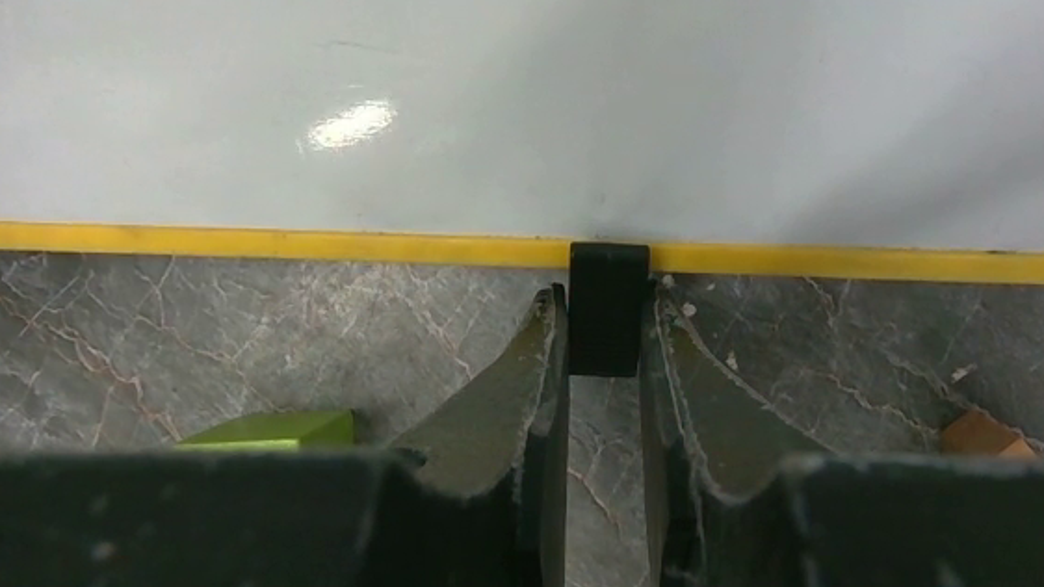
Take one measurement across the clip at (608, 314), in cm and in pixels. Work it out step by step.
True size ≈ 2.5 cm
Edges: (606, 377), (611, 243)
Size in the image = sqrt((611 - 606)^2 + (377 - 243)^2) = 134 px
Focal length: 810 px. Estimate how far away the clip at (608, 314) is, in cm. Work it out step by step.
Depth = focal length * true size / size in the image = 810 * 2.5 / 134 = 15.1 cm
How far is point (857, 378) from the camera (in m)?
0.161
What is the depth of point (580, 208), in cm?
15.8
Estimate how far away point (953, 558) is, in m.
0.032
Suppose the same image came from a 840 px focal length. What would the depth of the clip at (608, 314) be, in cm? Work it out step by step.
Depth = focal length * true size / size in the image = 840 * 2.5 / 134 = 15.7 cm
